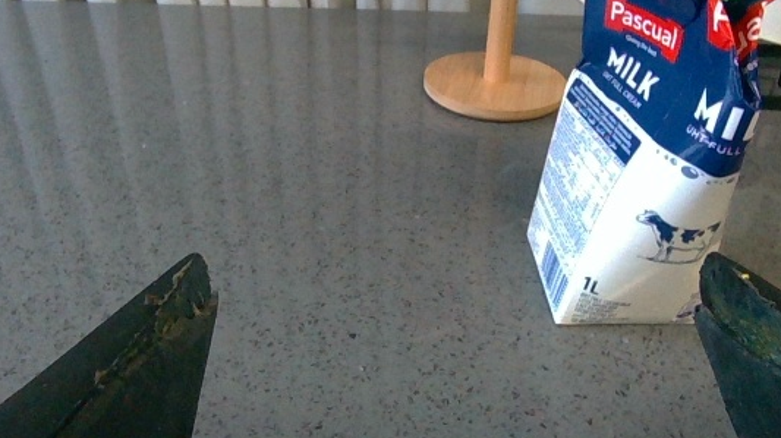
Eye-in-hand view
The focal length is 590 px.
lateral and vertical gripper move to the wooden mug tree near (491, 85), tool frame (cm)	right by 7.8, down by 14.4
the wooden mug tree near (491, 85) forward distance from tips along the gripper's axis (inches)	15.1
